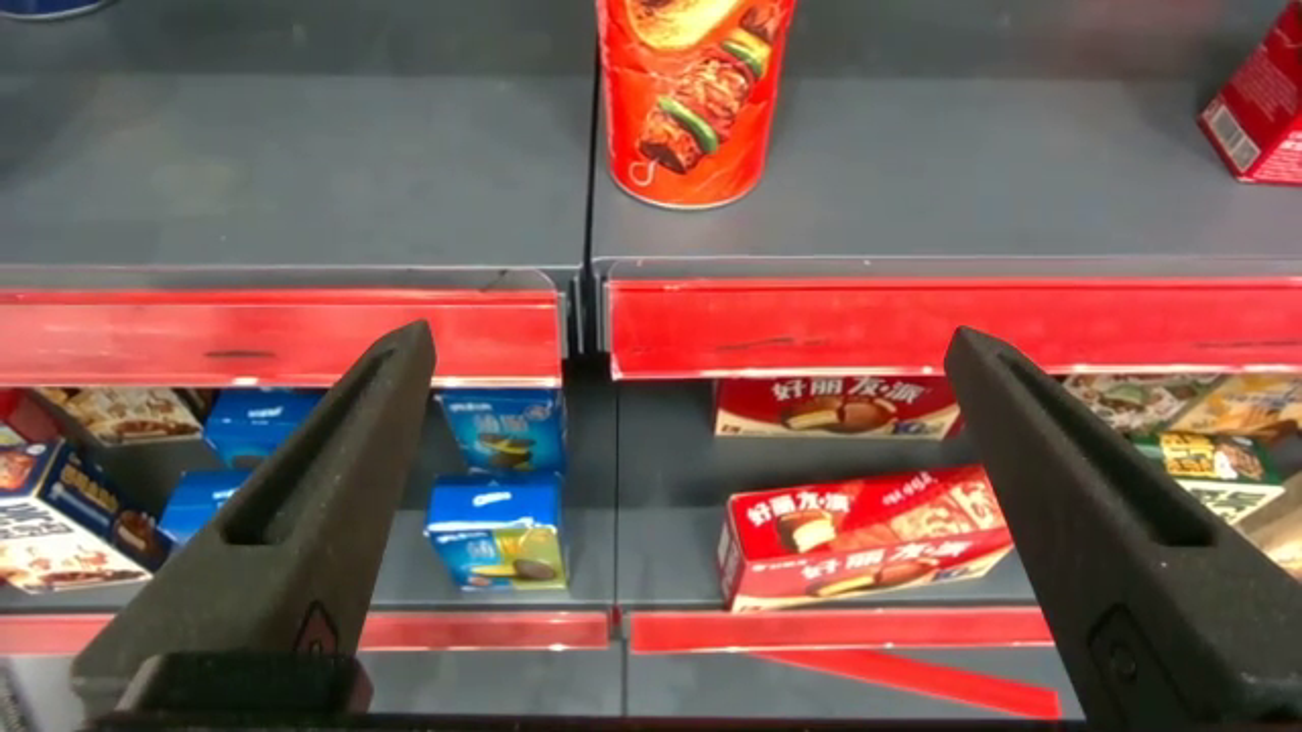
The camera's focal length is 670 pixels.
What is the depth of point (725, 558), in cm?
50.6
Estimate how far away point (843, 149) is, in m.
0.28
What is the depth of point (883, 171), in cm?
27.3
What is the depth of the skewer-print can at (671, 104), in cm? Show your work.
True span ~ 6.2 cm
Edge pixels: (605, 104), (776, 104)
Apparent span = 776 - 605 = 171 px
Distance = focal length * true span / apparent span = 670 * 6.2 / 171 = 24.3 cm
